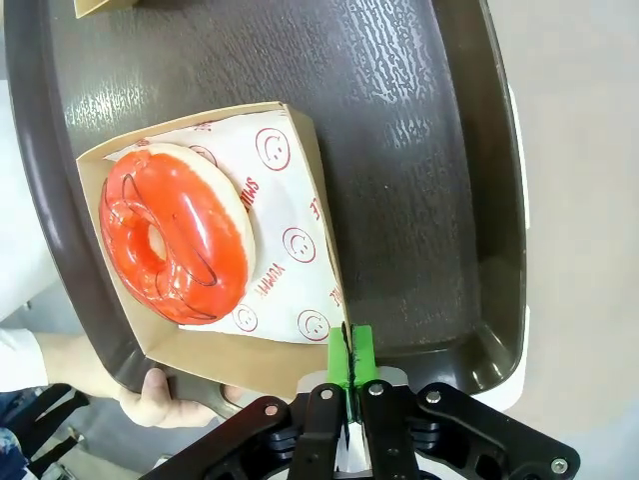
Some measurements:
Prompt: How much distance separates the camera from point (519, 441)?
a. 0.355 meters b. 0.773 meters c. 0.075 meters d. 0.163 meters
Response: c

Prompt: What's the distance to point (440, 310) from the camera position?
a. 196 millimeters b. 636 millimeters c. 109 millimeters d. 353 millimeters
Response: a

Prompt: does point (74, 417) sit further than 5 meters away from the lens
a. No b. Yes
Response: a

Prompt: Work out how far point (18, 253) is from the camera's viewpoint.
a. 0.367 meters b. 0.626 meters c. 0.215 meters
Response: a

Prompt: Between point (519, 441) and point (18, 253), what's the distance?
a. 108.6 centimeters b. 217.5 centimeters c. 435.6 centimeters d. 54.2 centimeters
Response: d

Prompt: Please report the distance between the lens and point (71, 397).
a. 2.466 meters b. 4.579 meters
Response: a

